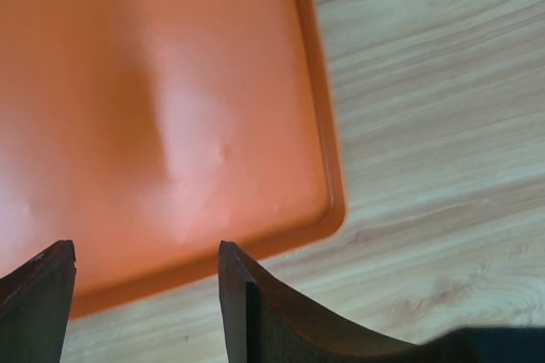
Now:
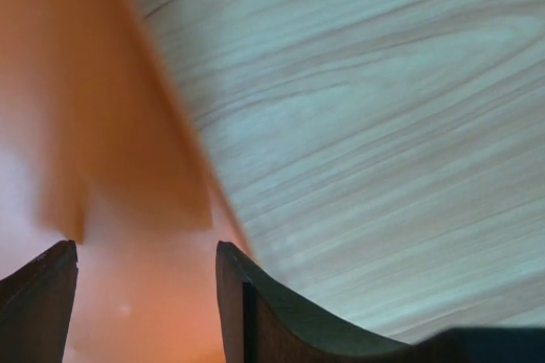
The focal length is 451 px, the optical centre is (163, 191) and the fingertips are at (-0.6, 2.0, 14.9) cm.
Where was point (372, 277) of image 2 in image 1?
[401, 162]
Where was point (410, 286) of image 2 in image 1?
[426, 176]
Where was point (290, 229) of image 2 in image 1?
[350, 106]
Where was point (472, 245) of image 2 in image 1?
[473, 147]
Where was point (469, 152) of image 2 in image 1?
[478, 67]
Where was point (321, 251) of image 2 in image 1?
[369, 130]
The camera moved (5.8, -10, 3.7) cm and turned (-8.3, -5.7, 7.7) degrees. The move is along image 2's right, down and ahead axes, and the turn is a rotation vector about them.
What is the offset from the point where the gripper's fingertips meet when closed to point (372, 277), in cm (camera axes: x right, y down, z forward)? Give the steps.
Same point in image 1: (401, 162)
Lens distortion: small
Corrected for the turn = (401, 162) rotated by (8.3, 5.7, -7.7) degrees = (458, 54)
Parallax in y = 54 - 277 = -223 px
Pixels from centre = 54 - 191 = -137 px
Depth = (focal length * move down - pixels from centre * move ahead) / parallax = (451 * (-10) - (-137) * 3.7) / (-223) = (-4510 - (-506.9)) / (-223) = -4003.1 / (-223) = 18.0 cm
Right of the camera = (x - centre x) * depth / focal length = (372 - 163) * 18.0 / 451 = 8.3 cm
Down from the camera = (y - centre y) * depth / focal length = (277 - 191) * 18.0 / 451 = 3.4 cm
Offset = (right, down, depth) - fingertips = (8.3, 3.4, 18.0) - (-0.6, 2.0, 14.9) = (8.9, 1.4, 3.1) cm
Between the fingers? no
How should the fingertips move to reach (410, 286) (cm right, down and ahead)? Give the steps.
Same point in image 1: (426, 176)
Lens distortion: small
Corrected for the turn = (426, 176) rotated by (8.3, 5.7, -7.7) degrees = (487, 65)
Parallax in y = 65 - 286 = -221 px
Pixels from centre = 65 - 191 = -126 px
Depth = (focal length * move down - pixels from centre * move ahead) / parallax = (451 * (-10) - (-126) * 3.7) / (-221) = (-4510 - (-466.2)) / (-221) = -4043.8 / (-221) = 18.3 cm
Right of the camera = (x - centre x) * depth / focal length = (410 - 163) * 18.3 / 451 = 10.0 cm
Down from the camera = (y - centre y) * depth / focal length = (286 - 191) * 18.3 / 451 = 3.9 cm
Offset = (right, down, depth) - fingertips = (10.0, 3.9, 18.3) - (-0.6, 2.0, 14.9) = (10.6, 1.9, 3.4) cm
Between the fingers? no
